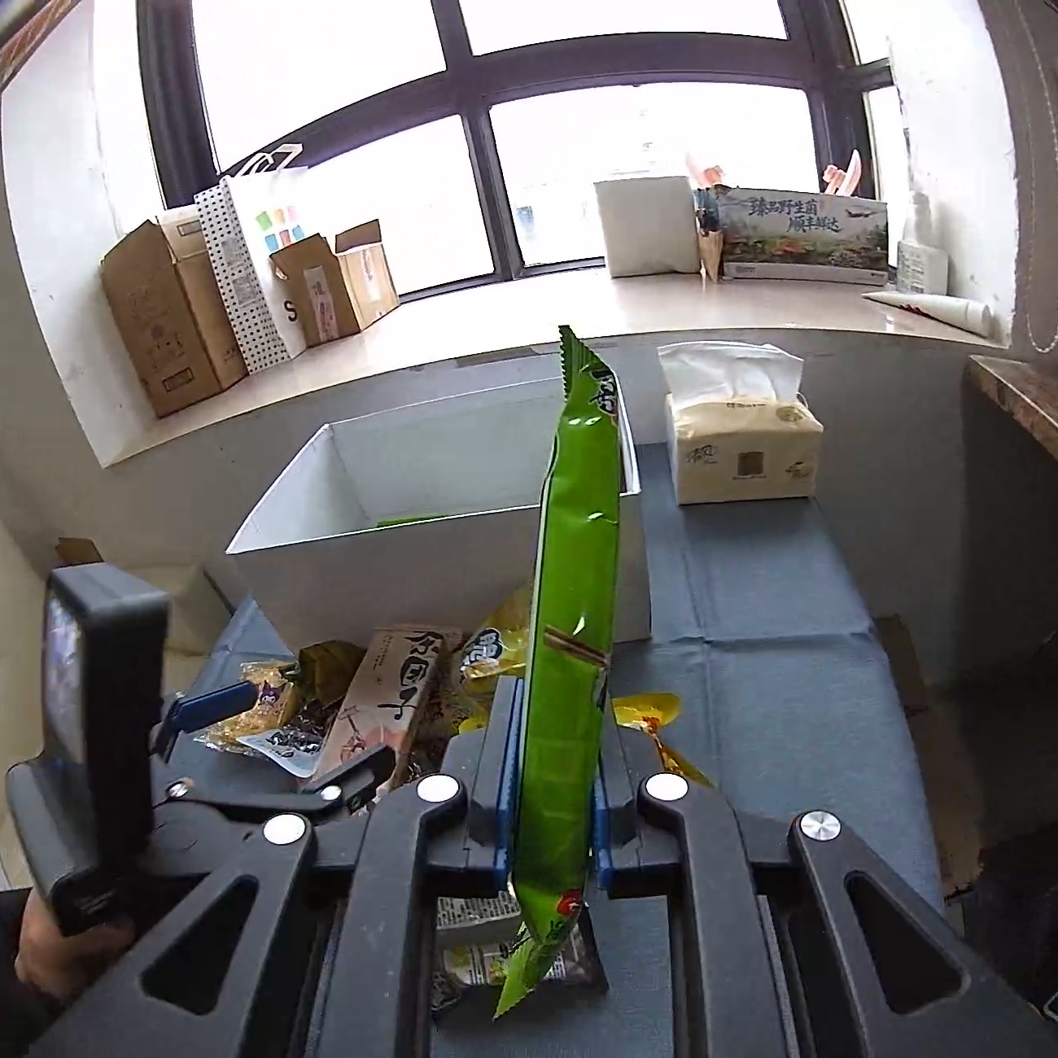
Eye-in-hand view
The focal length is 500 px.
the long green snack packet_width - 14 mm
the open white box camera distance - 300 mm
more remote of the blue-covered worktop and the long green snack packet - The blue-covered worktop
